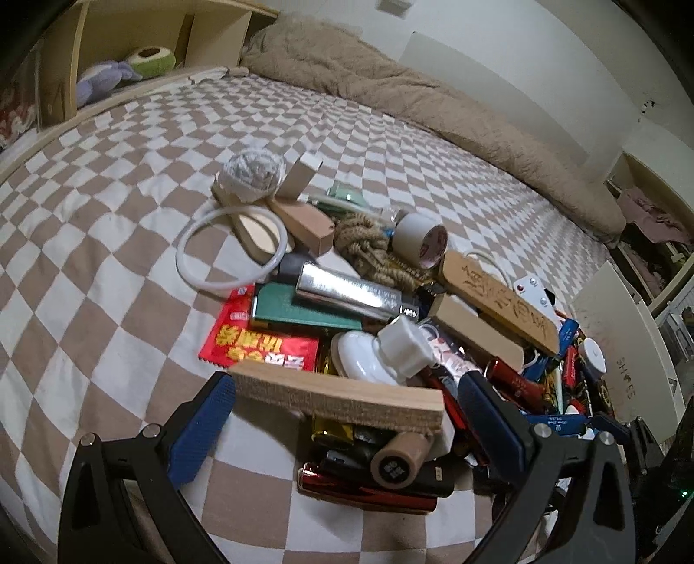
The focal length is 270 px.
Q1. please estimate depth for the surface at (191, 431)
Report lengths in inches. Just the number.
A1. 2.7

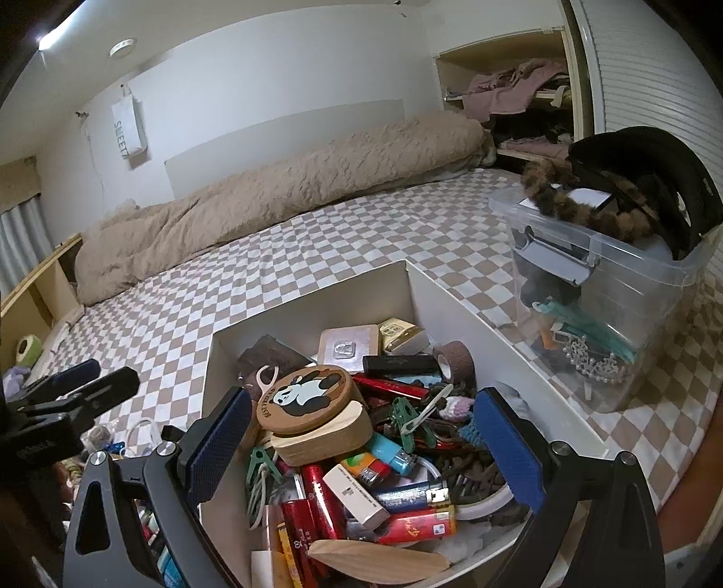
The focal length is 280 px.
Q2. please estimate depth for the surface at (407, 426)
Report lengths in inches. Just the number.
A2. 8.1

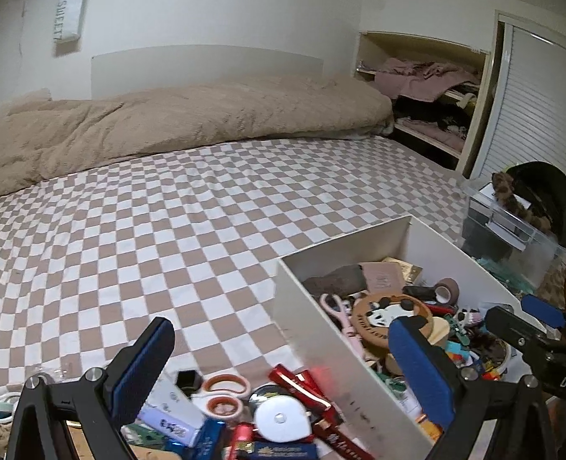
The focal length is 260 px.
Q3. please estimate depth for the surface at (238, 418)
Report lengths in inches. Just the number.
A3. 8.1

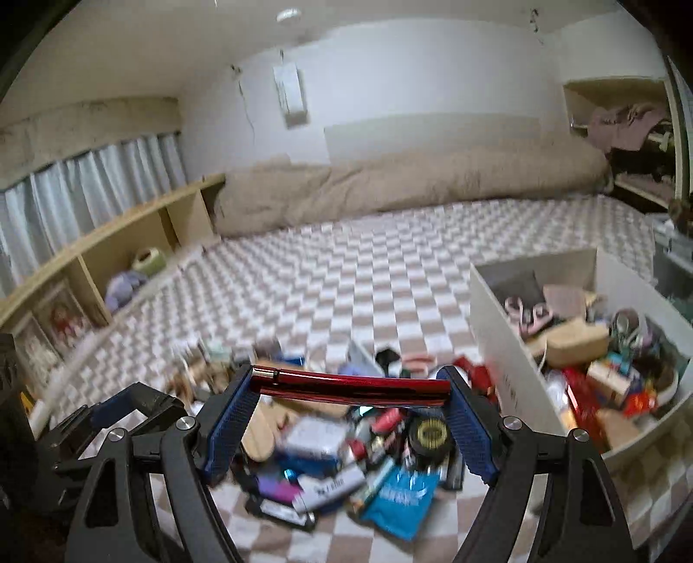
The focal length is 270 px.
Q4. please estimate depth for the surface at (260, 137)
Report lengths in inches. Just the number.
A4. 46.0

